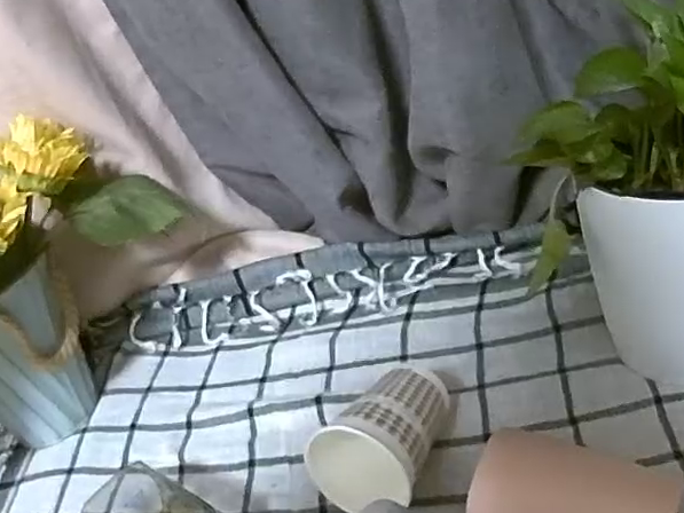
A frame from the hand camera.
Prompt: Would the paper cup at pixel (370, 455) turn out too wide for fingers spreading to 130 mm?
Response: No

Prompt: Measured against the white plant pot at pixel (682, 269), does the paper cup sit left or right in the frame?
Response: Left

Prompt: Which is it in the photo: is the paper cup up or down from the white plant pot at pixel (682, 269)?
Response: Down

